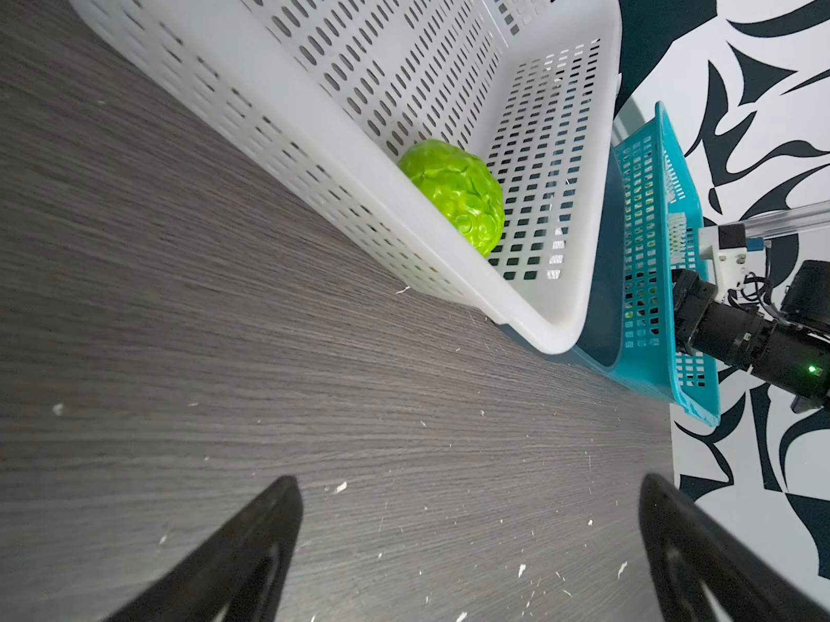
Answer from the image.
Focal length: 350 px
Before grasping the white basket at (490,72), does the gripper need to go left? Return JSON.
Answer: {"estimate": false}
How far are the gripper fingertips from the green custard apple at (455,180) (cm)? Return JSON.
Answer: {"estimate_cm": 13.8}
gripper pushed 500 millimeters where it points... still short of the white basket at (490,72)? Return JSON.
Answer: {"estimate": false}
